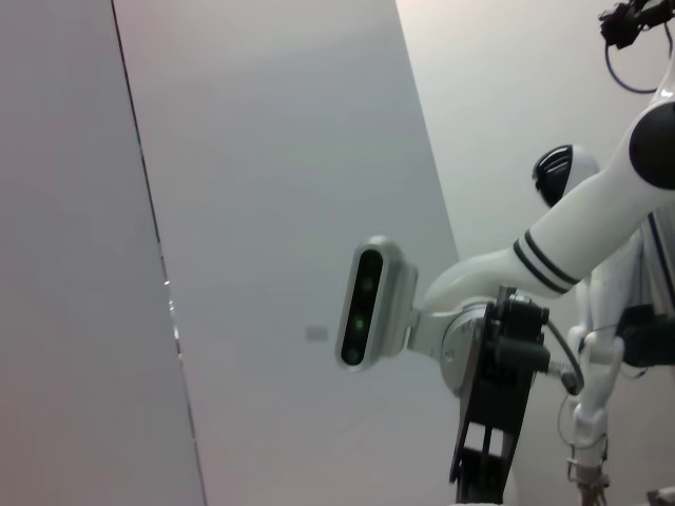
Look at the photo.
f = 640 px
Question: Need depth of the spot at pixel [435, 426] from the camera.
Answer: That's 81.1 cm.

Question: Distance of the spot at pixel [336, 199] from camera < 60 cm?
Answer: no

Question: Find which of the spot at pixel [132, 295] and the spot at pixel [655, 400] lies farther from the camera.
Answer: Farther: the spot at pixel [655, 400]

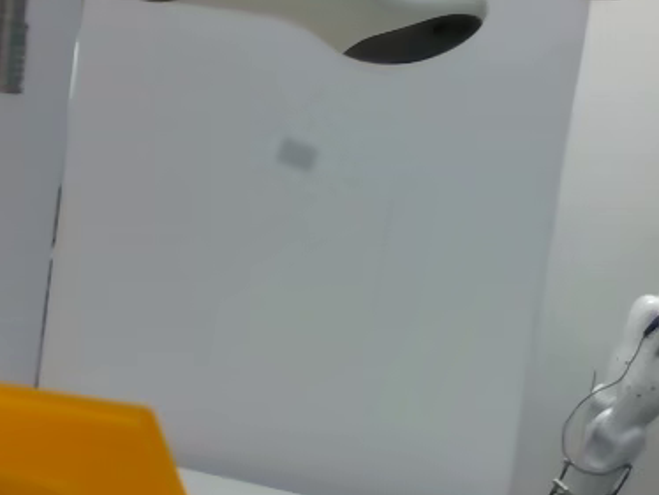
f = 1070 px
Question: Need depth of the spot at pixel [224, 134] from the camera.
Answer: That's 87.4 cm.

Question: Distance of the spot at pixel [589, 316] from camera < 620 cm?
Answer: yes

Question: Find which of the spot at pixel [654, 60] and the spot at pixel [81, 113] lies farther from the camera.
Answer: Farther: the spot at pixel [654, 60]

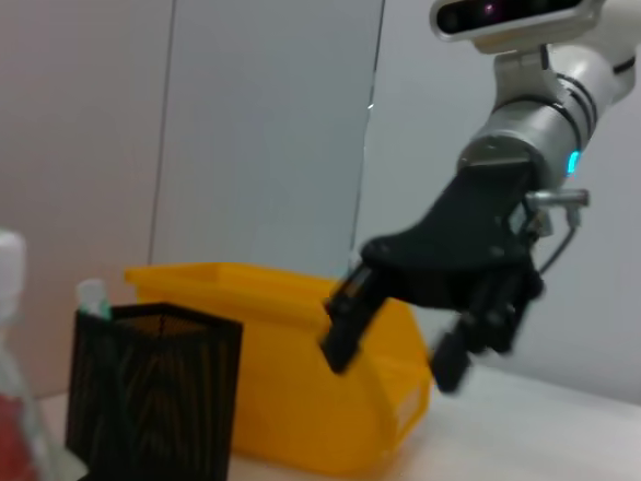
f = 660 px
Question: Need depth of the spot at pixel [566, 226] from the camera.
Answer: That's 84.7 cm.

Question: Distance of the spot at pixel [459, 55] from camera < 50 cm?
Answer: no

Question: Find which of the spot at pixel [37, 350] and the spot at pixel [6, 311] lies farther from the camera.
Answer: Farther: the spot at pixel [37, 350]

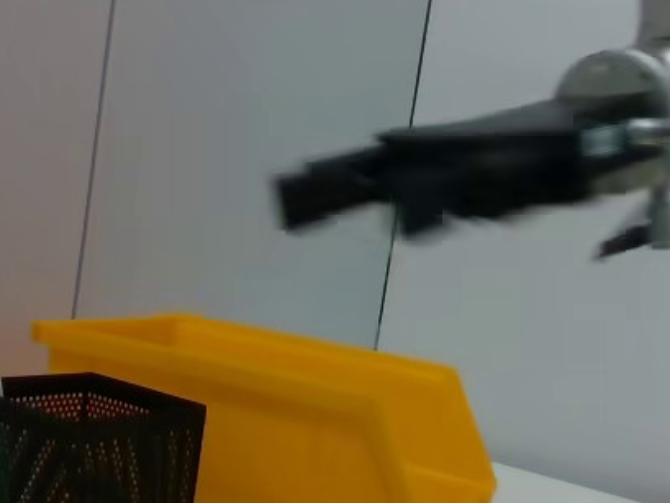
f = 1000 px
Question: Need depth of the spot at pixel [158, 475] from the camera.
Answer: That's 38.8 cm.

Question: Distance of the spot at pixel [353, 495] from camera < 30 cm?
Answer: no

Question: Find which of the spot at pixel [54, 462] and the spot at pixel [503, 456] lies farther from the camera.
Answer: Farther: the spot at pixel [503, 456]

